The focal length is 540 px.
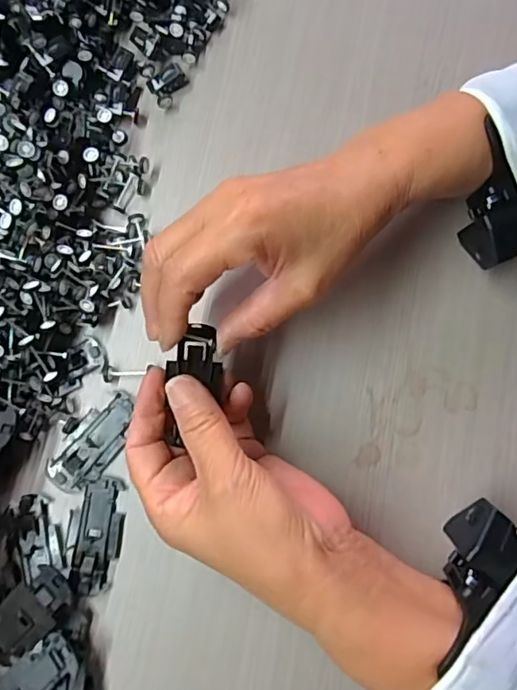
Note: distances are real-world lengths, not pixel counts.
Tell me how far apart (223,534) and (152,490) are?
47mm

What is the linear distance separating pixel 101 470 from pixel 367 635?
17.7 centimetres

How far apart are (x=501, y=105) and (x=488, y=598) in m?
0.25

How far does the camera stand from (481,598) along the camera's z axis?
0.893ft

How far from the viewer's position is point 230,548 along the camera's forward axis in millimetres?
256

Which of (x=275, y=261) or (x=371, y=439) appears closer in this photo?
(x=275, y=261)

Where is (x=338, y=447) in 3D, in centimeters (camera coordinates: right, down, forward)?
(5.0, 6.1, 33.1)

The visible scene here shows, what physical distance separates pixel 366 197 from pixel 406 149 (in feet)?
0.12

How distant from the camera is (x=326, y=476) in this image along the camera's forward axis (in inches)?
12.93

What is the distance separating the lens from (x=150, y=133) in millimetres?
367

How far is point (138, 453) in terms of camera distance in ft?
0.95

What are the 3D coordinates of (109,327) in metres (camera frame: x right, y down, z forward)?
(-0.095, -0.013, 0.351)

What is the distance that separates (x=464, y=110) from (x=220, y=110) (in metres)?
0.17

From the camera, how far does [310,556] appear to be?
0.823ft

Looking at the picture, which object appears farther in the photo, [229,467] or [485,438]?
[485,438]

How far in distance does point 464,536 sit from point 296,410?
0.12 m

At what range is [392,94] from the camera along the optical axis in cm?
36.2

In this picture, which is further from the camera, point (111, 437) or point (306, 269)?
point (111, 437)

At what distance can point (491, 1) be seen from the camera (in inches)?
14.60

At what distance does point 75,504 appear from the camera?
33.7 centimetres

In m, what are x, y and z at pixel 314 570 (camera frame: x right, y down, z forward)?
(0.026, 0.100, 0.250)
